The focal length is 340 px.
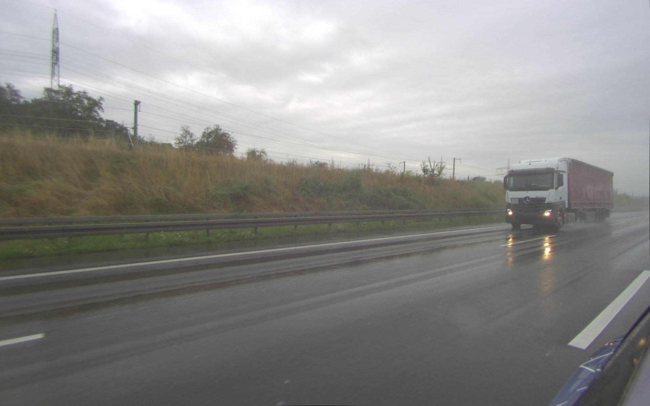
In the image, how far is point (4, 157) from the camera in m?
13.6

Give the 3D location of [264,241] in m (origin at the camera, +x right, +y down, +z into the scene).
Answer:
(-2.20, 1.58, 13.15)

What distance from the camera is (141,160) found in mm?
16768

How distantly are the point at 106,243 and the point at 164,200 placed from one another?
496 cm

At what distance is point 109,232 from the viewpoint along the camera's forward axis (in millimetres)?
9960

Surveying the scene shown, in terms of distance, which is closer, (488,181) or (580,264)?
(580,264)

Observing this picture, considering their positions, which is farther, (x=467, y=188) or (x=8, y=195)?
(x=467, y=188)

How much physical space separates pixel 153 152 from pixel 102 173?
398 centimetres

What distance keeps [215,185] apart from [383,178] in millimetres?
16639

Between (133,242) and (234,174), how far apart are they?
391 inches

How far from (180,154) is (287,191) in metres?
6.54

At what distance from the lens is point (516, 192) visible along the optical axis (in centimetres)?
1914

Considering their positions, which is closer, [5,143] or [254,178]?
[5,143]

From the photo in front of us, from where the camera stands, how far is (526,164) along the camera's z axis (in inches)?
746

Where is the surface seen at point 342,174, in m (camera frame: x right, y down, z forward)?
(1.53, -1.65, 23.35)

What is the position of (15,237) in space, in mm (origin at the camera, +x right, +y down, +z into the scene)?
(-7864, 943, 8664)

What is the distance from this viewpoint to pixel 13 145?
14.6m

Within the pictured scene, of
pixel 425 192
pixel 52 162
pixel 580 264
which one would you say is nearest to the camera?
pixel 580 264

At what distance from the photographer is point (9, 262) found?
27.5 feet

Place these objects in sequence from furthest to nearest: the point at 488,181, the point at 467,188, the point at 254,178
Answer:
the point at 488,181 → the point at 467,188 → the point at 254,178

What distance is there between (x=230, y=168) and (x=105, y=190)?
7.24 meters

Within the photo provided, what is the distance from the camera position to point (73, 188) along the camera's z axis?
43.1 feet

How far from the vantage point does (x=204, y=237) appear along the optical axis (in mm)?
11663
